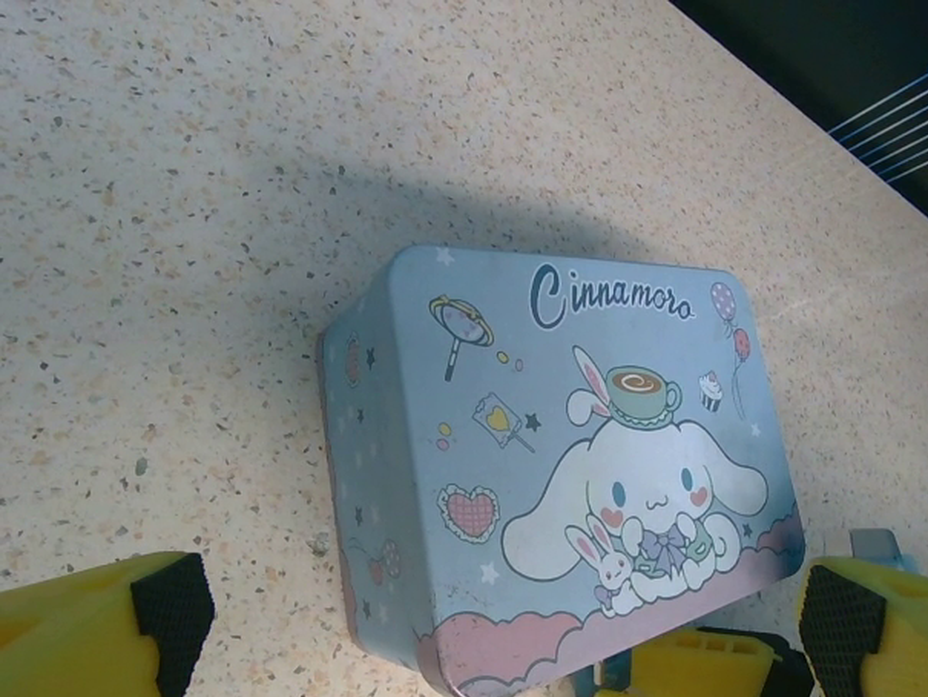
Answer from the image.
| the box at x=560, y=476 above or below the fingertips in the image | above |
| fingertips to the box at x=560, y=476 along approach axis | 3.2 inches |
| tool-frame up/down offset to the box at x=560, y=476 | down 1.6 inches |
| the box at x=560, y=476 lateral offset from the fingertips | right 0.7 inches |
